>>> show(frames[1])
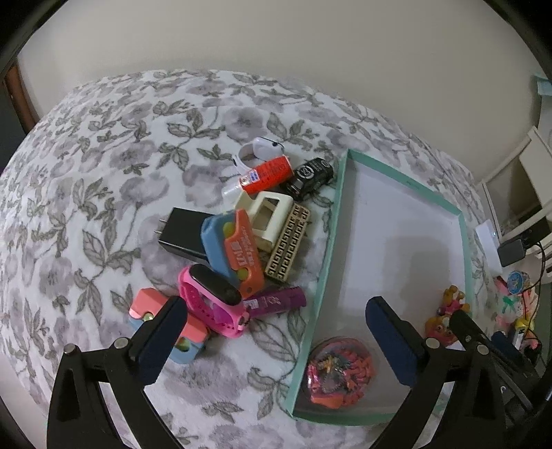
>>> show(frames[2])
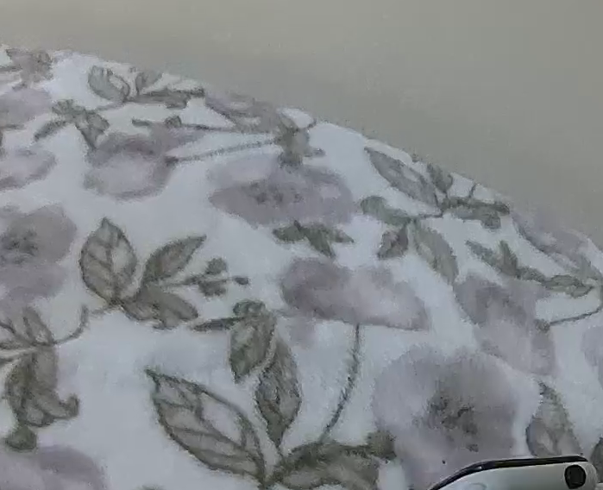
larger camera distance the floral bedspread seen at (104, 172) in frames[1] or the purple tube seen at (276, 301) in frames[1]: the floral bedspread
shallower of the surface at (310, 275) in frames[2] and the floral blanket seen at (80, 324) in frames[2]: the floral blanket seen at (80, 324) in frames[2]
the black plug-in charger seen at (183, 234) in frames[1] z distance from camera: 17.1 cm
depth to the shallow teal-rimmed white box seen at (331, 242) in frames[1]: 18.6 cm
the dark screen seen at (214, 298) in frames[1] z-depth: 13.9 cm
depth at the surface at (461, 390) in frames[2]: 19.9 cm
